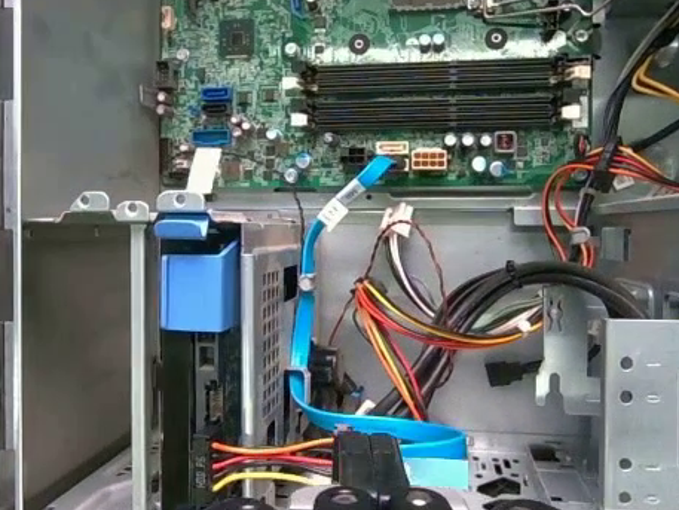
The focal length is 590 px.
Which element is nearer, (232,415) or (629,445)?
(629,445)

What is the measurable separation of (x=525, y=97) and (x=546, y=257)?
0.090 m

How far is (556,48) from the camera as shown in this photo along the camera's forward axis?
31.4 centimetres

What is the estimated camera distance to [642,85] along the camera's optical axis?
0.906ft

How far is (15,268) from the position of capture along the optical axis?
202 mm

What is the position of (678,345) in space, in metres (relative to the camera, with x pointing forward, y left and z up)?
(0.174, -0.100, -0.027)

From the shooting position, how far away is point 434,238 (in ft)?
1.111

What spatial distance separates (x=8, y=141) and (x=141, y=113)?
14.0cm

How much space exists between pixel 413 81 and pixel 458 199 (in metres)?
0.071

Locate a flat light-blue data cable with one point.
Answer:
(437,436)

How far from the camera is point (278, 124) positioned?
339 mm

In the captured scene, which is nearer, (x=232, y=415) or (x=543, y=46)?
(x=232, y=415)

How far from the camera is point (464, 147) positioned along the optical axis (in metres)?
0.321

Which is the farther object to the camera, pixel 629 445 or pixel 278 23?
pixel 278 23

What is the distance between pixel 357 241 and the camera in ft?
1.133

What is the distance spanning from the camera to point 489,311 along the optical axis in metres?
0.326

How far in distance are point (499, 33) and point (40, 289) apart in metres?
0.264

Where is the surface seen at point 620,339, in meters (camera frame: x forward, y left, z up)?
(0.176, -0.084, -0.025)
